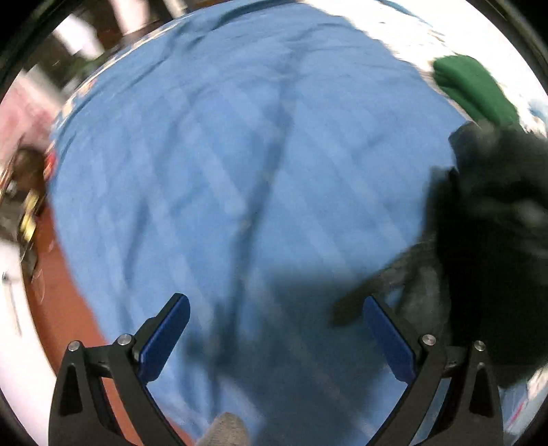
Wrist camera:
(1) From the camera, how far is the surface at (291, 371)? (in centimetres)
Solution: Close to 14.1 centimetres.
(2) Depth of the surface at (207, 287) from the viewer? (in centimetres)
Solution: Depth: 15.9 centimetres.
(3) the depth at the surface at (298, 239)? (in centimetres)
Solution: Close to 16.5 centimetres.
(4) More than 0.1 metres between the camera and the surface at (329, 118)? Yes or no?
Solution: Yes.
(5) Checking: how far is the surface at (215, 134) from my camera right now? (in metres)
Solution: 0.199 metres or so.
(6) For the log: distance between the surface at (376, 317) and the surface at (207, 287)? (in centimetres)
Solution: That's roughly 12.5 centimetres.
